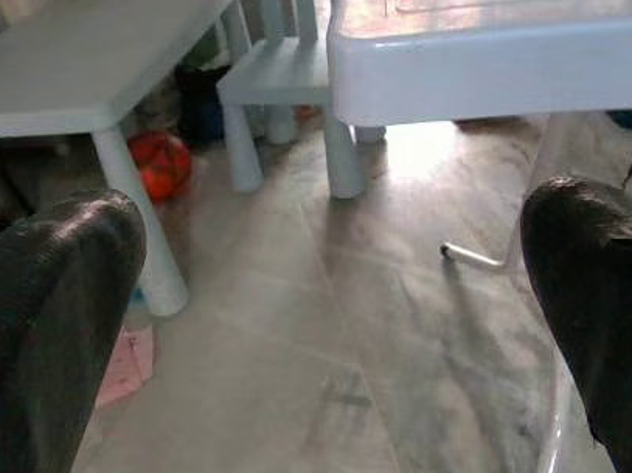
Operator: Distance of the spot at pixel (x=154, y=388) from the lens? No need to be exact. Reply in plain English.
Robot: About 106 cm from the camera.
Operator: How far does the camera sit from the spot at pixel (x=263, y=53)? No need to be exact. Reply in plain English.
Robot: 140 cm from the camera.
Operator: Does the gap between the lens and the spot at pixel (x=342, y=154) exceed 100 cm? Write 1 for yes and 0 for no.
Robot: 1
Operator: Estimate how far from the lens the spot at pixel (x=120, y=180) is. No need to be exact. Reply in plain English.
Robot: Looks like 102 cm.
